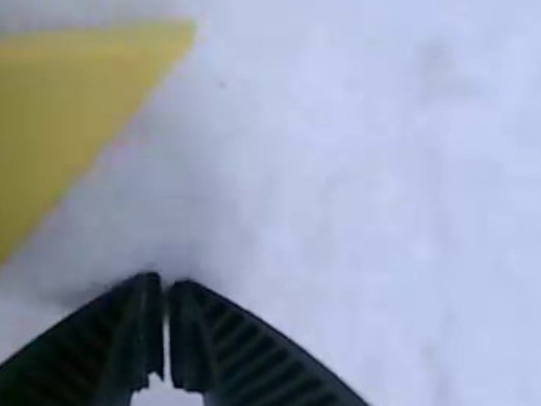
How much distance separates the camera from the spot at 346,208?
13.4 cm

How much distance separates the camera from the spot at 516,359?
15.3 cm

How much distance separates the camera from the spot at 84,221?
13.2 cm

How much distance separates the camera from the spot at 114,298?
12.0 cm

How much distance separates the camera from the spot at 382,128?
12.6 cm

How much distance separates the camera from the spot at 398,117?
12.5 cm

